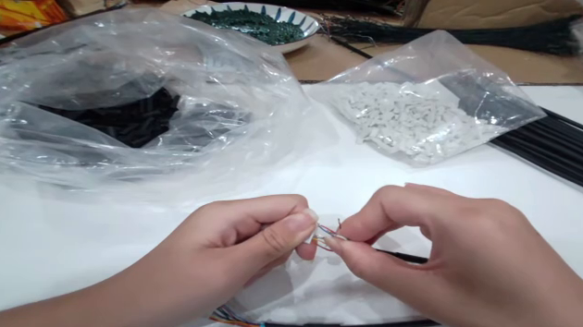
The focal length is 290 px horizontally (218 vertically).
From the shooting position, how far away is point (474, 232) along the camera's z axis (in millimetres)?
86

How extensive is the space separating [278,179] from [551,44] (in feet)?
1.61

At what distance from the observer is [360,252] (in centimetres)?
12.4

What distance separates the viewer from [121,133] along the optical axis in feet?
0.91

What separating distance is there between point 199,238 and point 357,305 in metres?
0.11

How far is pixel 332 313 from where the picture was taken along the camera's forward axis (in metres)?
0.15

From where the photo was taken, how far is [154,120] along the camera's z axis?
294 mm

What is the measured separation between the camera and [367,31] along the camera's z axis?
1.400ft

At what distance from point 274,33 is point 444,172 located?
0.34 m

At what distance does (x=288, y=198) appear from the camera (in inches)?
5.90

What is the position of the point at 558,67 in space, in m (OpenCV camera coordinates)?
(0.375, -0.180, 0.383)

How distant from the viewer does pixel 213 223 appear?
135 millimetres

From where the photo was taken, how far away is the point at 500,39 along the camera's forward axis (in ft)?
1.40

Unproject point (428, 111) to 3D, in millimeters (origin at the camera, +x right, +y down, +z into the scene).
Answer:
(132, -67, 274)

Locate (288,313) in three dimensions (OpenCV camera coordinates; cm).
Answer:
(-0.2, 11.5, 15.7)
